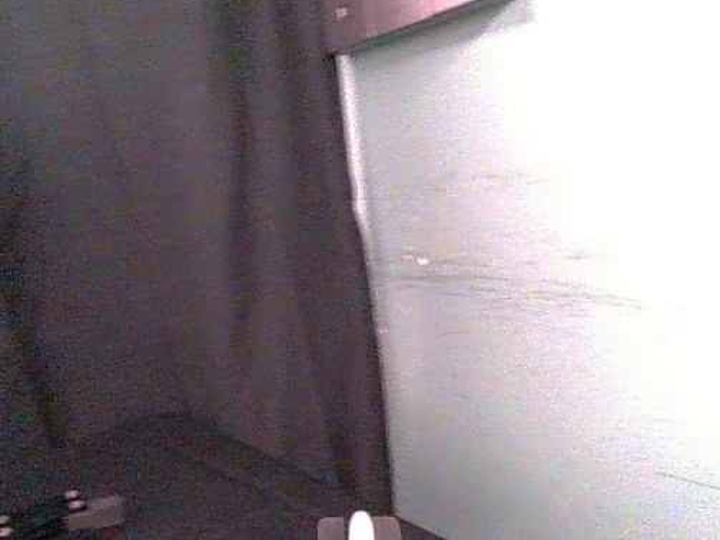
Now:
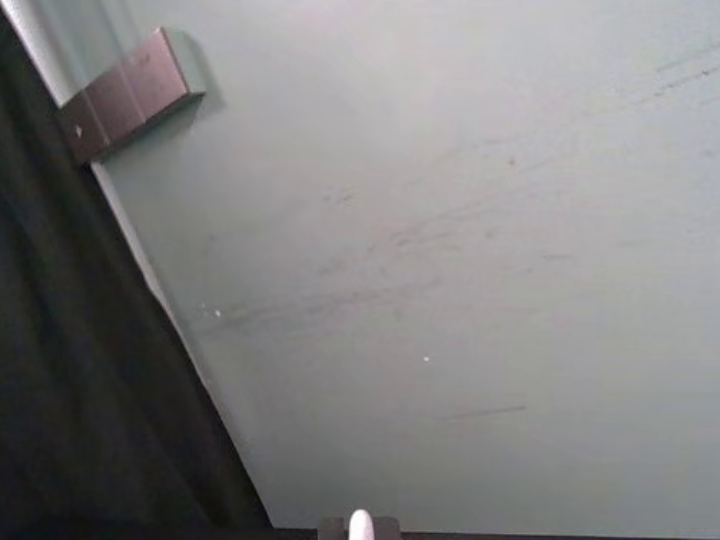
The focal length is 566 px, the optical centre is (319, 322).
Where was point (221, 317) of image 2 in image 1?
[425, 266]
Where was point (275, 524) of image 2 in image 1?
[395, 499]
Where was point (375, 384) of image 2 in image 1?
[587, 404]
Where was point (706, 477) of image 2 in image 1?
out of view
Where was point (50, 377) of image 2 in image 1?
[228, 273]
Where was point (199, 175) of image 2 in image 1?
[464, 98]
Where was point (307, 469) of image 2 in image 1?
[457, 460]
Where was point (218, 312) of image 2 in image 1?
[424, 261]
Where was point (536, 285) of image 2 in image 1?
out of view
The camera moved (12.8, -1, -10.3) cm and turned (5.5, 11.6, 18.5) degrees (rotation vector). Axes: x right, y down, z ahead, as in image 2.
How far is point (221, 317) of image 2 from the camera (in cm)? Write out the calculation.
Same point in image 1: (425, 266)
Lens distortion: small
Corrected for the turn = (425, 266) rotated by (-5.5, -11.6, -18.5) degrees = (297, 308)
Shift in x = 297 - 221 = 76 px
Pixels from centre = 297 - 319 = -22 px
Depth = (focal length * move right - pixels from centre * move ahead) / shift = (566 * 12.8 - (-22) * (-10.3)) / 76 = (7244.8 - 226.6) / 76 = 7018.2 / 76 = 92.3 cm
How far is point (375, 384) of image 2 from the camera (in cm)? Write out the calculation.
Same point in image 1: (587, 404)
Lens distortion: small
Corrected for the turn = (587, 404) rotated by (-5.5, -11.6, -18.5) degrees = (481, 385)
Shift in x = 481 - 375 = 106 px
Pixels from centre = 481 - 319 = 162 px
Depth = (focal length * move right - pixels from centre * move ahead) / shift = (566 * 12.8 - 162 * (-10.3)) / 106 = (7244.8 - (-1668.6)) / 106 = 8913.4 / 106 = 84.1 cm
